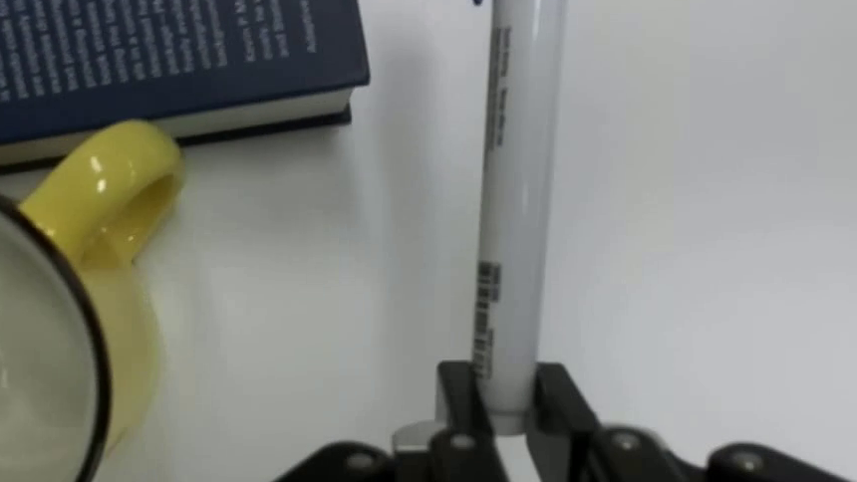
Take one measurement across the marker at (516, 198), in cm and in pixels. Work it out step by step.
Actual size ~ 1.4 cm
Edges: (483, 196), (548, 201)
Size in pixels = sqrt((548 - 483)**2 + (201 - 196)**2) = 65 px
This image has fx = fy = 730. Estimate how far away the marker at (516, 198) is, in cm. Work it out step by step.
Depth = focal length * actual size / size in pixels = 730 * 1.4 / 65 = 15.7 cm
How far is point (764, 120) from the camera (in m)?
0.243
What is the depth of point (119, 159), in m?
0.170
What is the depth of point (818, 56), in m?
0.242
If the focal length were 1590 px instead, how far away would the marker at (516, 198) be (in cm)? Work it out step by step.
Depth = focal length * actual size / size in pixels = 1590 * 1.4 / 65 = 34.2 cm
